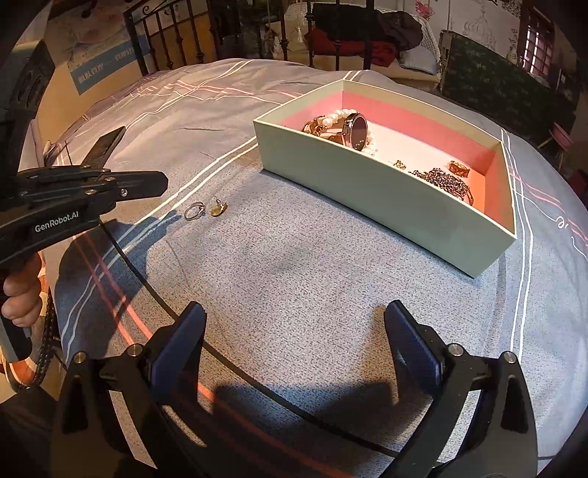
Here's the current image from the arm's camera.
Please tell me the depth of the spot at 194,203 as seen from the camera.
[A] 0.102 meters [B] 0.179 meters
[B] 0.179 meters
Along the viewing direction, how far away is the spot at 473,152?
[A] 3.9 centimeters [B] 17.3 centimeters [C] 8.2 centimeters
[B] 17.3 centimeters
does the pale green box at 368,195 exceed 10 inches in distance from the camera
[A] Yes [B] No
[B] No
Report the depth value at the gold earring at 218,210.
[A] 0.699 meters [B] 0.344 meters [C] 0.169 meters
[C] 0.169 meters
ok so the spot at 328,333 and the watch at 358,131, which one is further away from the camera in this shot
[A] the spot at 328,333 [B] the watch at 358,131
[B] the watch at 358,131
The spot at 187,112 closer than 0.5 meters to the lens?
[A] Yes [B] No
[A] Yes
